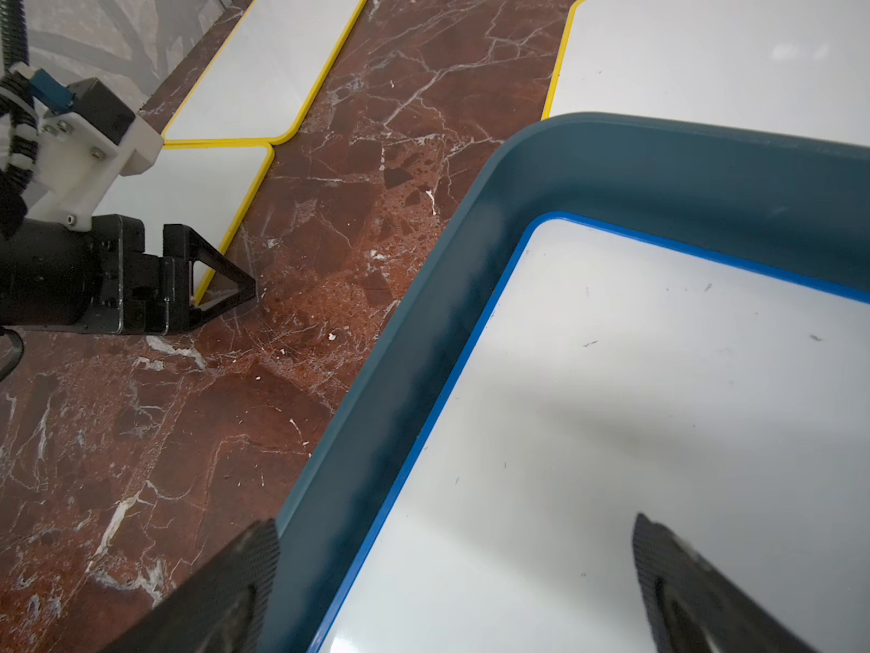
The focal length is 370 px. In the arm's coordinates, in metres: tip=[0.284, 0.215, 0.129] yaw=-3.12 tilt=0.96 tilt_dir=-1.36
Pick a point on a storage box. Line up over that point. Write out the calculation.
Storage box: at (676, 170)
Going straight down, the gripper lands at: (508, 533)
Offset right in the image: about 0.108 m
Offset up in the image: about 0.165 m
Image right, in the arm's axes = (cos(yaw), sin(yaw)) = (cos(-3.12), sin(-3.12)) = (-1.000, -0.022)
Image up, in the arm's axes = (-sin(yaw), cos(yaw)) = (0.022, -1.000)
Move = offset right * image right + offset up * image up = 0.108 * (-1.000, -0.022) + 0.165 * (0.022, -1.000) = (-0.104, -0.167) m
New position = tip + move = (0.284, 0.215) + (-0.104, -0.167) = (0.180, 0.048) m
Distance to move = sqrt((-0.104)^2 + (-0.167)^2) = 0.197 m
Lined up before moving (within 0.02 m)? 0.197 >= 0.02, so no
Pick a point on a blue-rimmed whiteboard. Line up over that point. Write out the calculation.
Blue-rimmed whiteboard: at (676, 424)
Going straight down, the gripper lands at: (508, 533)
Offset right in the image: about 0.087 m
Offset up in the image: about 0.045 m
Image right, in the arm's axes = (cos(yaw), sin(yaw)) = (cos(-3.12), sin(-3.12)) = (-1.000, -0.022)
Image up, in the arm's axes = (-sin(yaw), cos(yaw)) = (0.022, -1.000)
Move = offset right * image right + offset up * image up = 0.087 * (-1.000, -0.022) + 0.045 * (0.022, -1.000) = (-0.086, -0.047) m
New position = tip + move = (0.284, 0.215) + (-0.086, -0.047) = (0.198, 0.168) m
Distance to move = sqrt((-0.086)^2 + (-0.047)^2) = 0.098 m
Lined up before moving (within 0.02 m)? 0.098 >= 0.02, so no
